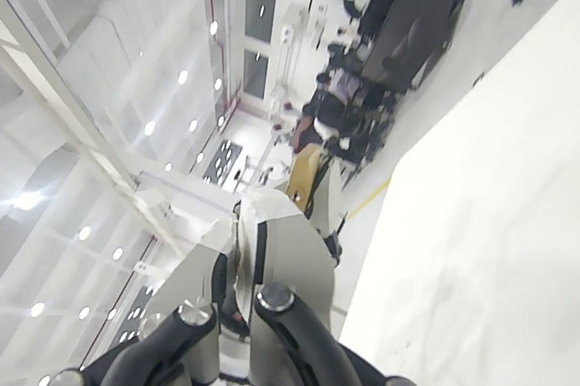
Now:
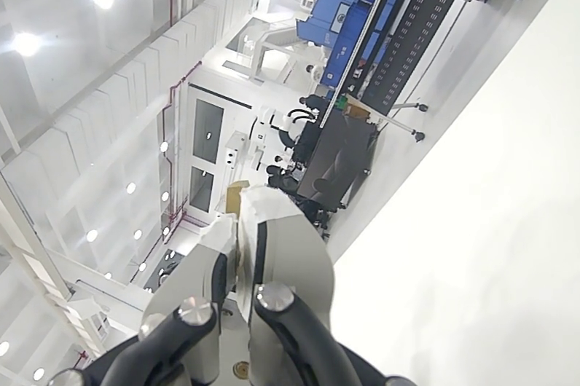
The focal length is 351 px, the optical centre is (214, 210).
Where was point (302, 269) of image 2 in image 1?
moved
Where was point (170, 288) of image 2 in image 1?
moved
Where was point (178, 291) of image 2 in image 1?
moved
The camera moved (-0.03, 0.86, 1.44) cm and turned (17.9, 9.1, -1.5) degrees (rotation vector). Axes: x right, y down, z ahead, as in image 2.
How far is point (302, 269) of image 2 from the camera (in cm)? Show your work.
Match in image 1: it moved, so can't triangulate
Estimated depth: about 11.5 cm
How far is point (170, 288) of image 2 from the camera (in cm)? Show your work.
Match in image 1: it moved, so can't triangulate
Estimated depth: about 11.2 cm
